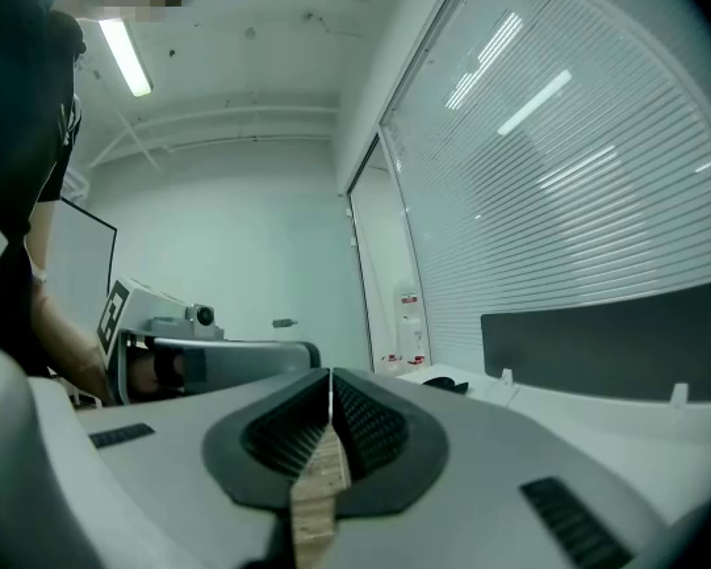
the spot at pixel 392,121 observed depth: 102.2 cm
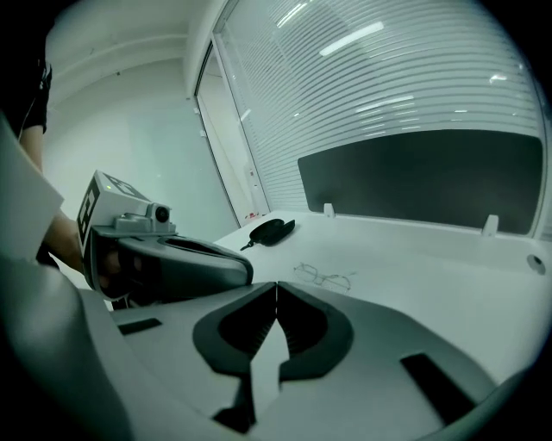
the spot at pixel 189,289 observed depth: 6.9 cm
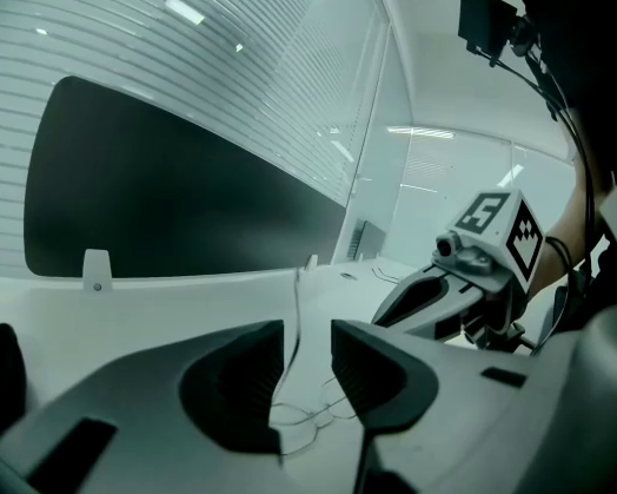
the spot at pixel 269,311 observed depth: 27.7 cm
